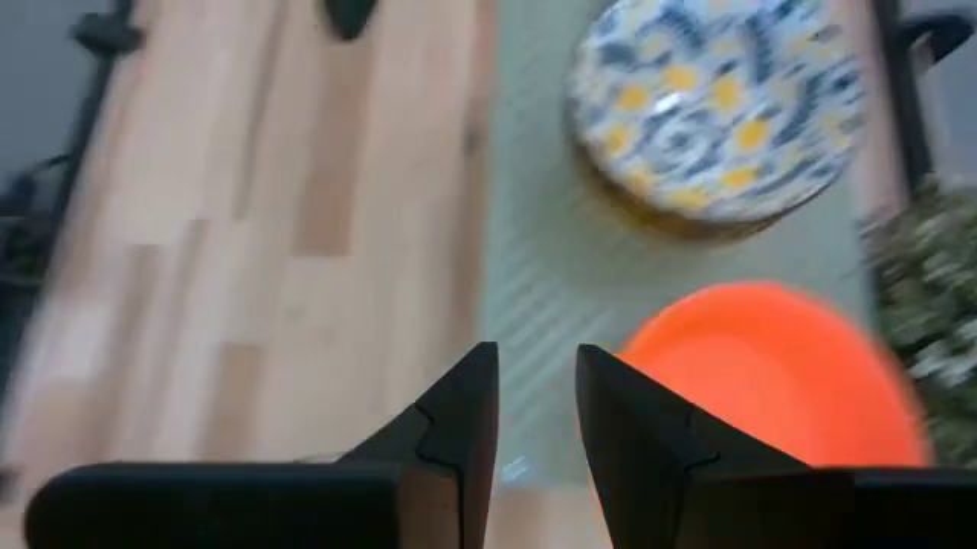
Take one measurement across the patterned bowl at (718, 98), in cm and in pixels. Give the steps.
True size ≈ 12.1 cm
Opposite edges: (571, 111), (863, 111)
Size in pixels = 863 - 571 = 292 px
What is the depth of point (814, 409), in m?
0.208
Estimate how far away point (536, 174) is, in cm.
28.4
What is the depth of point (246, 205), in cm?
41.3
